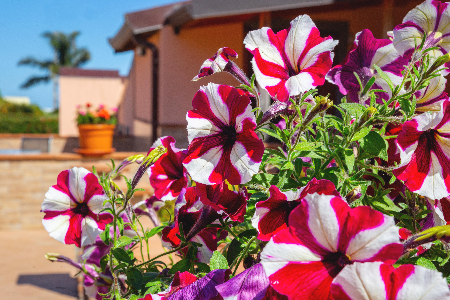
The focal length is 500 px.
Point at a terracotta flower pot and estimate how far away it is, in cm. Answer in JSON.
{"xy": [96, 139], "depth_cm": 450.9}
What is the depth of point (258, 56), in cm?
160.5
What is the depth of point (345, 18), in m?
4.268
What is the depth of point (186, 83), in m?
4.309
